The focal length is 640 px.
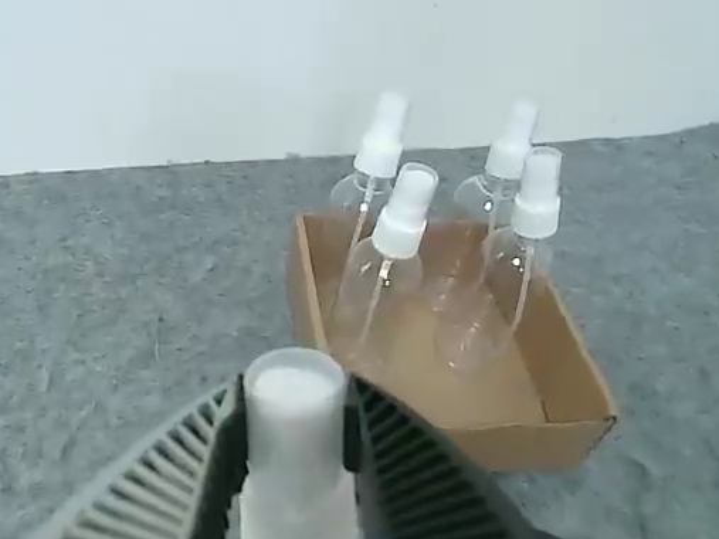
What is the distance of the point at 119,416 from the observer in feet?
1.055

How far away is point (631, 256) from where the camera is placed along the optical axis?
0.431 meters

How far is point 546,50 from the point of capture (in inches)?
20.94

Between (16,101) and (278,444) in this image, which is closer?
(278,444)

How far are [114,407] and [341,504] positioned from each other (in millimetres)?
223

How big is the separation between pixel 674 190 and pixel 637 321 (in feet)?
0.479

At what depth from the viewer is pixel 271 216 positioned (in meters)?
0.453

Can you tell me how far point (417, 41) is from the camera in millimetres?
497

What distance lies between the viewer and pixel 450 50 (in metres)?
0.511

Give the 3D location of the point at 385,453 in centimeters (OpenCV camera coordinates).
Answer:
(0.4, 2.9, 10.2)

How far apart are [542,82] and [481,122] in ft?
0.190

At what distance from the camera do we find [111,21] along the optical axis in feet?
1.366

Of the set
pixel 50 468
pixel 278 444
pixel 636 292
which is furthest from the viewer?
pixel 636 292

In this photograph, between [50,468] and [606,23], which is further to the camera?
[606,23]

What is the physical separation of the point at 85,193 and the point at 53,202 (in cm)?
2.2

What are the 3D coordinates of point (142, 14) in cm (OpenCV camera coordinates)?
(-14.1, -16.5, 41.9)

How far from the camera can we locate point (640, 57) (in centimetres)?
56.1
